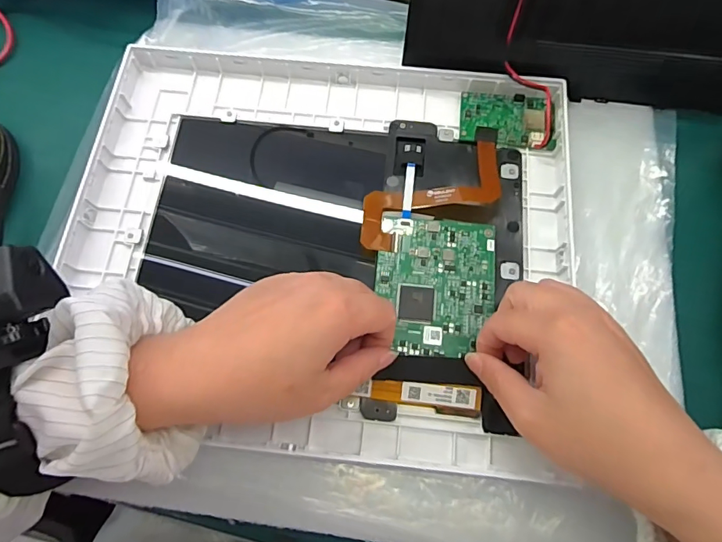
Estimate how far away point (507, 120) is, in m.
0.314
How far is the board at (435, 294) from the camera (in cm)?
27.2
